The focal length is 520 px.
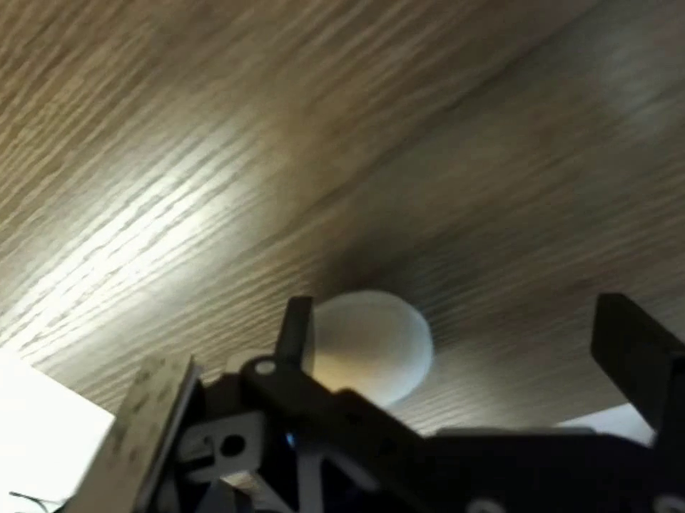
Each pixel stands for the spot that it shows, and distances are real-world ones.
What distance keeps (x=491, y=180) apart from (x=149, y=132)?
0.098m

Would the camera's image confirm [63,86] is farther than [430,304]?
No

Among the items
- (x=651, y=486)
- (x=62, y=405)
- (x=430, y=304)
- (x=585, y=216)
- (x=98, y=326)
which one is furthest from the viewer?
(x=62, y=405)

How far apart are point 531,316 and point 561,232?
3.6 cm

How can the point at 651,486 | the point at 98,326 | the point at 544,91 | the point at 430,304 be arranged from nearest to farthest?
the point at 651,486 < the point at 544,91 < the point at 430,304 < the point at 98,326

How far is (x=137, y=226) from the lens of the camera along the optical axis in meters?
0.177

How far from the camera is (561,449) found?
0.276 ft

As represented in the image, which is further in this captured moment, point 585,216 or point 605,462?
point 585,216

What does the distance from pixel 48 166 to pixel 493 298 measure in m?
0.147

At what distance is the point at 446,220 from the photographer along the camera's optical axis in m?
0.156

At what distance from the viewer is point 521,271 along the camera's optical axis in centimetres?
16.3

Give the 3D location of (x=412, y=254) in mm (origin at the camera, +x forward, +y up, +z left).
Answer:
(166, 1, -23)

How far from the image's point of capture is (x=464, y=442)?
88 millimetres

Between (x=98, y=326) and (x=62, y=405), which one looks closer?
(x=98, y=326)

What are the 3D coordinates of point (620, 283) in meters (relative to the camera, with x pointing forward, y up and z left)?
(0.159, -0.008, -0.086)

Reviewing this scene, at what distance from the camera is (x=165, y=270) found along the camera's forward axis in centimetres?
18.8

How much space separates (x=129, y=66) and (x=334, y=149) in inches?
2.26

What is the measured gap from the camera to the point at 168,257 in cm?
18.4

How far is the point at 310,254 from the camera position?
17.3 cm

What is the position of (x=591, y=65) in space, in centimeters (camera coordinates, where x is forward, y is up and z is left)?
(12.1, 4.5, -5.9)

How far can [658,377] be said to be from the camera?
119 millimetres

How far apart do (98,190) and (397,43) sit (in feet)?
0.343

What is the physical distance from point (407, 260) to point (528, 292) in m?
0.041
